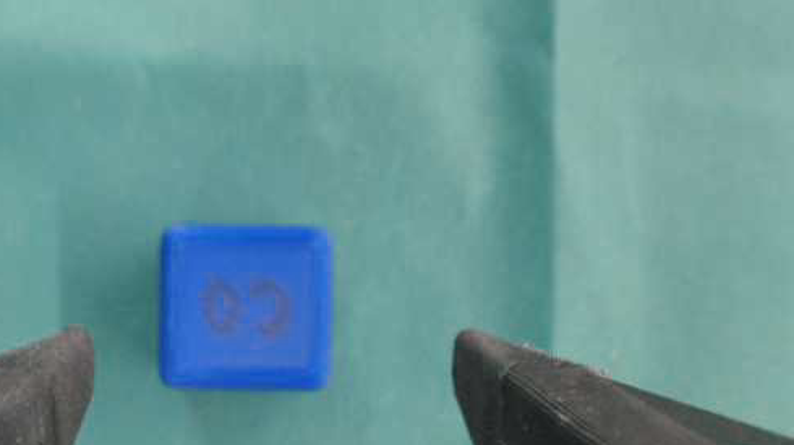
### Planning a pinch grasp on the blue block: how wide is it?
Roughly 4.0 cm.

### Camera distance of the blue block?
Roughly 24.0 cm.

